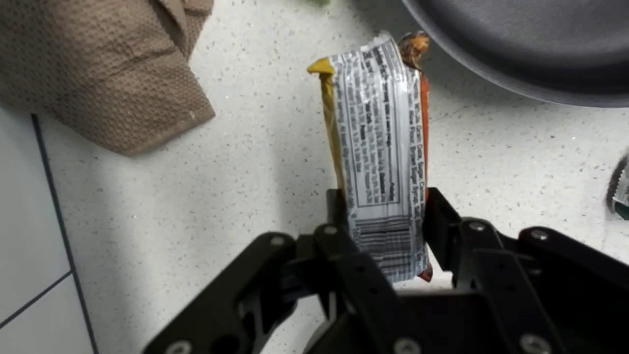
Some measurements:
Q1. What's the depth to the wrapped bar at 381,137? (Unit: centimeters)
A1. 14.5cm

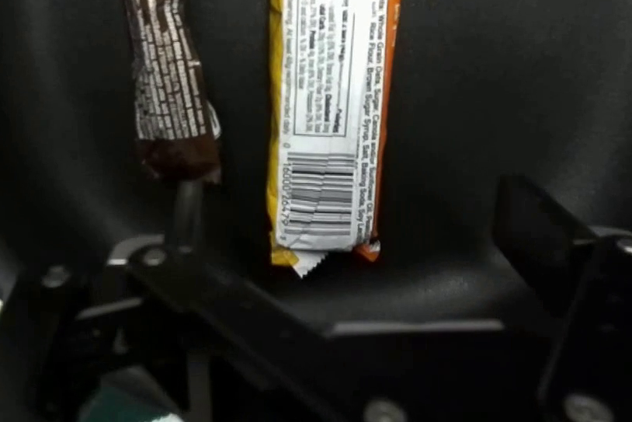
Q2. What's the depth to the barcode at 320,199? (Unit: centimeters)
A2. 20.2cm

